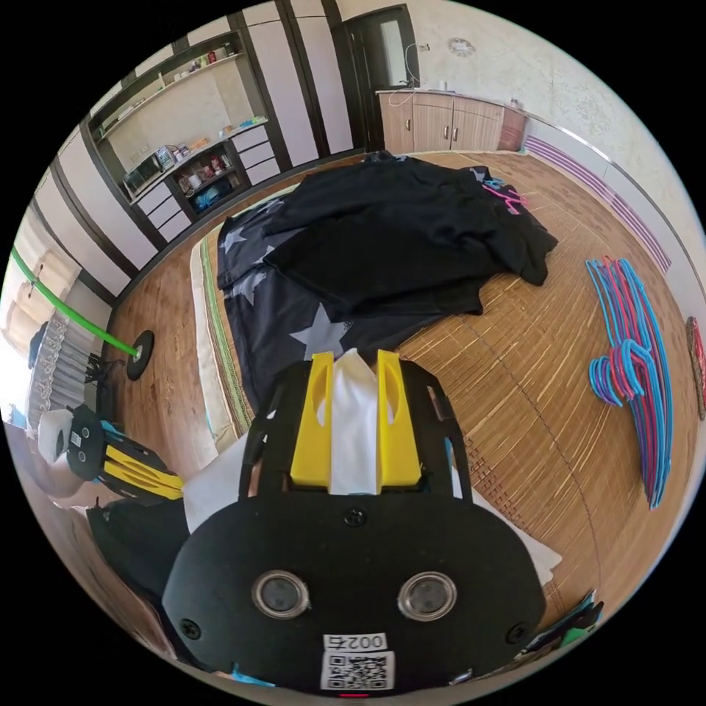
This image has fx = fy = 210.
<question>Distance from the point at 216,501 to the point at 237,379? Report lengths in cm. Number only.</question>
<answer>14.6</answer>
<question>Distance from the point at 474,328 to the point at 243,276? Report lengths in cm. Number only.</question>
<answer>33.9</answer>
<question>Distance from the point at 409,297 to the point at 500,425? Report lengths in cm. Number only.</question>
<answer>17.3</answer>
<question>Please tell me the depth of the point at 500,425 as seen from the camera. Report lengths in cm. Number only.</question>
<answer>17.1</answer>
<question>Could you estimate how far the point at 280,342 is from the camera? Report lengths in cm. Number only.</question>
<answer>23.6</answer>
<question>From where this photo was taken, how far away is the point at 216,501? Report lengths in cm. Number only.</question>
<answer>15.7</answer>
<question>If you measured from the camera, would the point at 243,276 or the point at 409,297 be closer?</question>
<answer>point at 409,297</answer>
